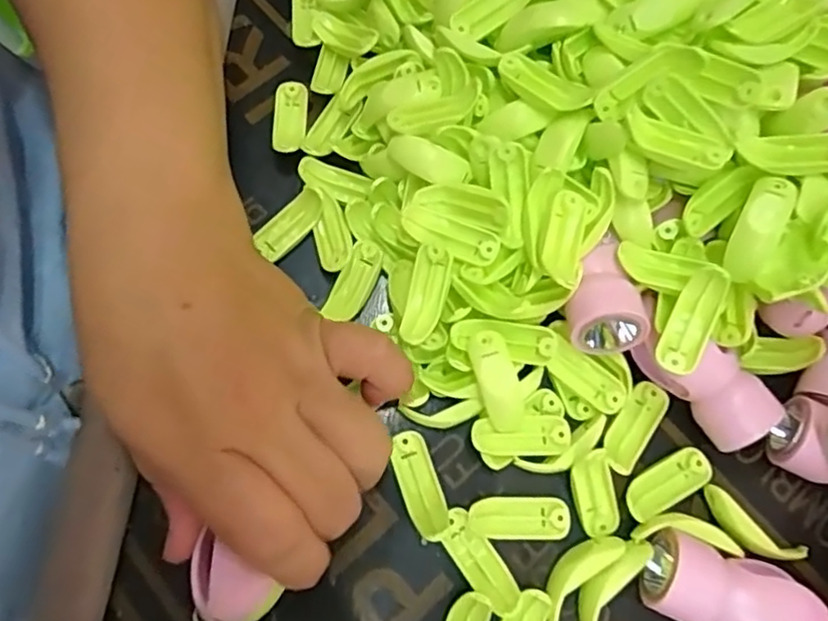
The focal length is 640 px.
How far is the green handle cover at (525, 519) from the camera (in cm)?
25.4
